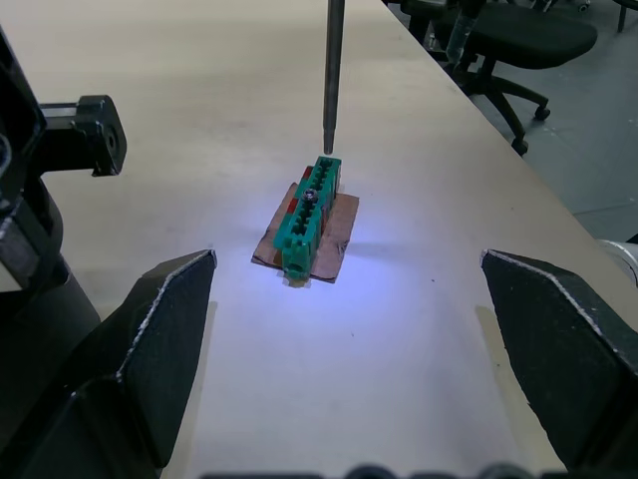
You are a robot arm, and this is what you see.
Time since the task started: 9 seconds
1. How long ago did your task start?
9 seconds ago
2. In terms of distance to the camera, which is greater: pixel [136, 419] or pixel [431, 181]?
pixel [431, 181]
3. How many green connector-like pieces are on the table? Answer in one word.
One
4. Tell me the distance from the viewpoint to pixel [208, 221]. A rough figure will do.
It's roughly 13 centimeters from the lens.
5. Give the depth of the green block located at [307, 212] relative to the camera. A rough figure will do.
About 12 centimeters.
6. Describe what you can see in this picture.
Between two dark gripper fingers, a green connector-like block sits on a brown piece on a pale table, with a thin dark rod pointing down near it and a black office chair in the background.
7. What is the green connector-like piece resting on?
A piece of brown cardboard
